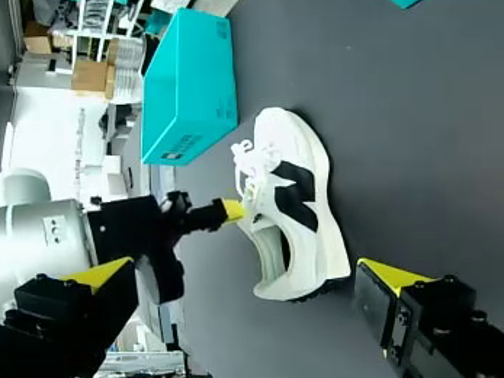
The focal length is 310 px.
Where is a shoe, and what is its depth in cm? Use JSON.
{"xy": [297, 218], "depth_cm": 36.8}
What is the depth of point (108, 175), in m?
2.244
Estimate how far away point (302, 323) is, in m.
0.432
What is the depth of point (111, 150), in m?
4.577
